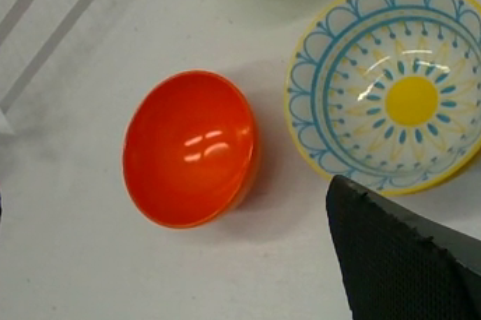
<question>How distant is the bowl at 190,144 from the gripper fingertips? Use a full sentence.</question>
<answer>The gap from the gripper tips to the bowl at 190,144 is around 27.4 centimetres.</answer>
